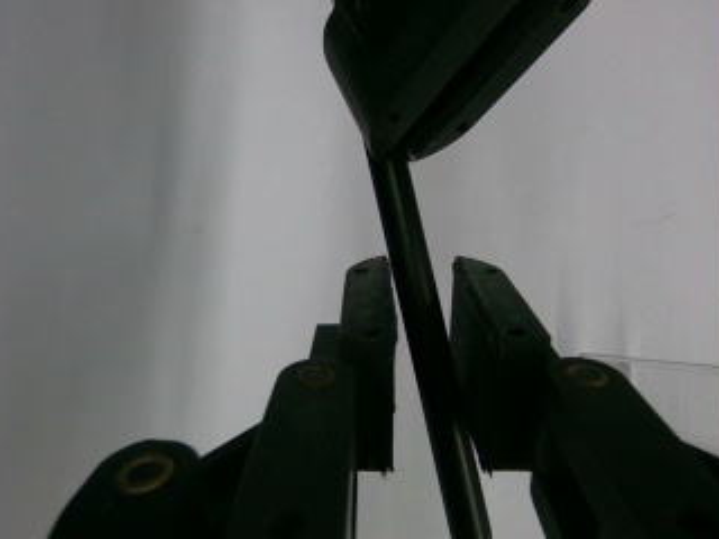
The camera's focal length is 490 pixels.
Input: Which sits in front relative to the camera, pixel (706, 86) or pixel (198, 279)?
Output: pixel (198, 279)
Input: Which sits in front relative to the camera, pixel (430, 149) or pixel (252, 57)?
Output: pixel (430, 149)
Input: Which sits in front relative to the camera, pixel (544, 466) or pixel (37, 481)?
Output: pixel (544, 466)
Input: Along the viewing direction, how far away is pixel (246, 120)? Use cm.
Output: 19.5cm
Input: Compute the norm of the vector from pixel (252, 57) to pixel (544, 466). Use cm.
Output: 18.7cm
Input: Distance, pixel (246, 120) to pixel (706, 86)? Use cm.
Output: 40.7cm
